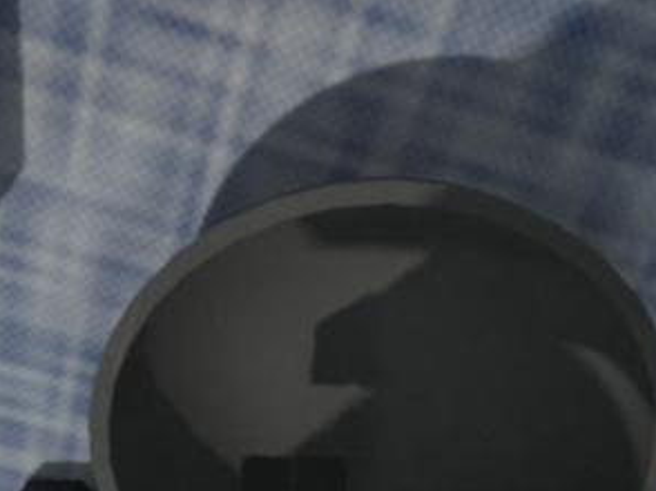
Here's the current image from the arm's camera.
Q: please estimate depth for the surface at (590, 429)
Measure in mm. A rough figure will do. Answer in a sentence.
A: Its depth is about 118 mm.
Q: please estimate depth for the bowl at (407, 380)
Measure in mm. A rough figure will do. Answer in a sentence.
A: Its depth is about 126 mm.
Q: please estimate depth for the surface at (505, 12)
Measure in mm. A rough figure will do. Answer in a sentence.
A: Its depth is about 109 mm.
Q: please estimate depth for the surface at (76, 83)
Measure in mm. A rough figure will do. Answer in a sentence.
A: Its depth is about 113 mm.
